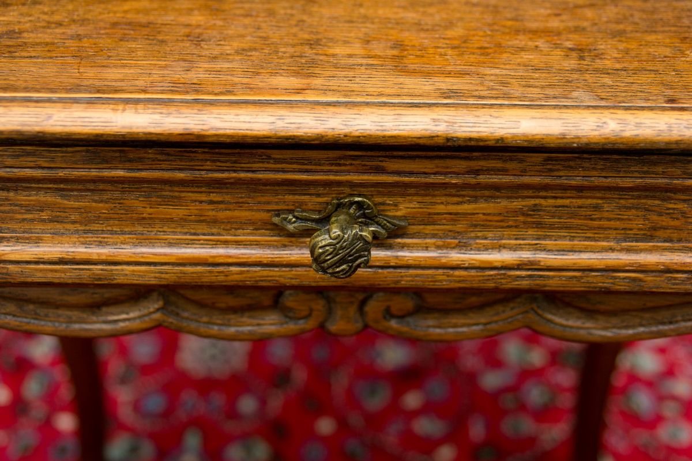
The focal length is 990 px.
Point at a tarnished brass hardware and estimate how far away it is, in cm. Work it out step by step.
Pixel: (340, 233)
Opposite edges: (274, 222), (407, 225)
Size in the image = √((407 − 274)² + (225 − 222)²) = 133 px
Actual size ≈ 6.5 cm
Distance from the camera = focal length × actual size / size in the image = 990 × 6.5 / 133 = 48.4 cm
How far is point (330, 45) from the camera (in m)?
0.512
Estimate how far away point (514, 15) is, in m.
0.547
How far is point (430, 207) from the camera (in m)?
0.494
